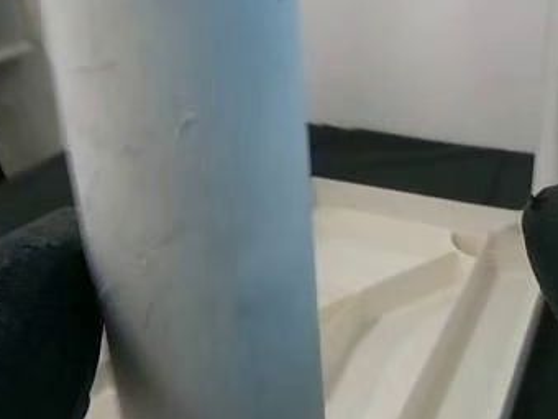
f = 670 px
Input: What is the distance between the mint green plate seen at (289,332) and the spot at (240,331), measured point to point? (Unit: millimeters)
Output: I'd need a view that shows the mint green plate, and this one doesn't.
Input: How far does the spot at (82,365) lie from the point of view of this shot? (Unit: millimeters)
Output: About 78 mm
Input: what is distance between the spot at (58,217) and the spot at (201,393)
(Unit: millimeters)
Output: About 29 mm
Input: Locate a leg and estimate the distance from the camera (millimeters).
Output: (186,161), 72 mm
